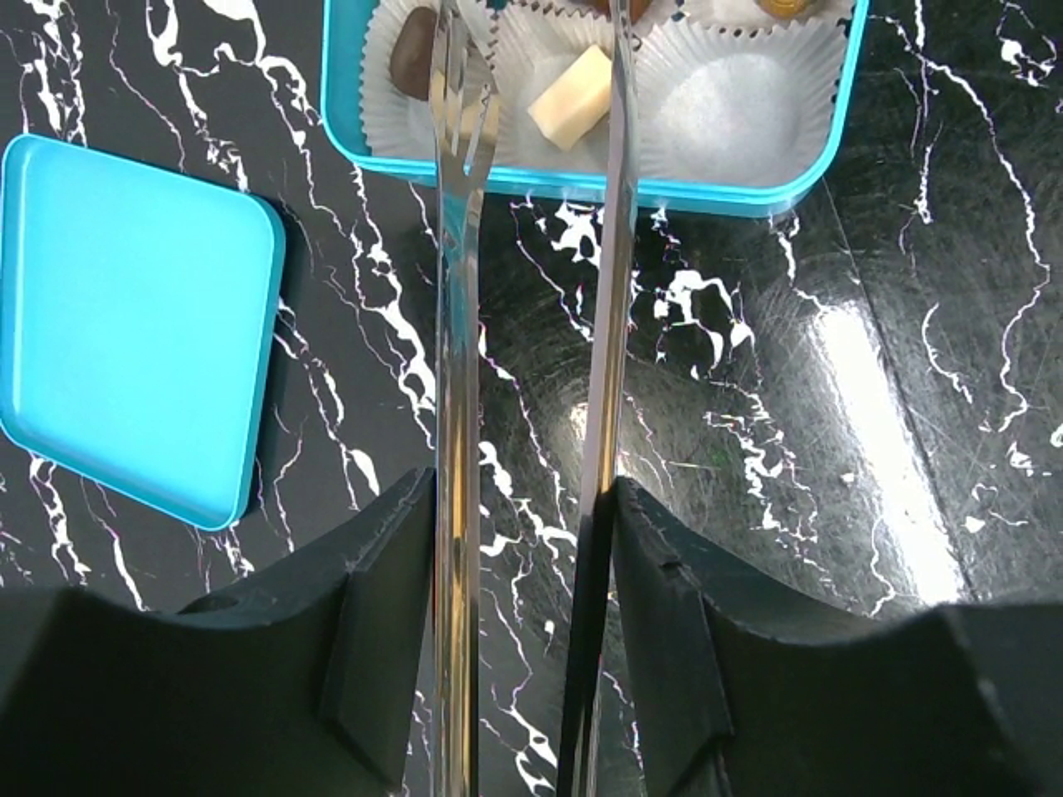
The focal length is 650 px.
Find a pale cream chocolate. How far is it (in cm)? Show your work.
Position in the image: (568, 98)
Edges: (558, 78), (600, 120)
Size in the image = sqrt((600 - 558)^2 + (120 - 78)^2) = 59 px
Real size ≈ 2.3 cm
Depth = focal length * real size / size in the image = 650 * 2.3 / 59 = 25.3 cm
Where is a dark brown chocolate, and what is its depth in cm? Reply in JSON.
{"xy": [412, 47], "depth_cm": 26.4}
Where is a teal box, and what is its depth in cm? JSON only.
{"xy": [582, 181], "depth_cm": 22.3}
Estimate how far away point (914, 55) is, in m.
0.231
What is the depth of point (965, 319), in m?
0.242
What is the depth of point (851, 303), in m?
0.252
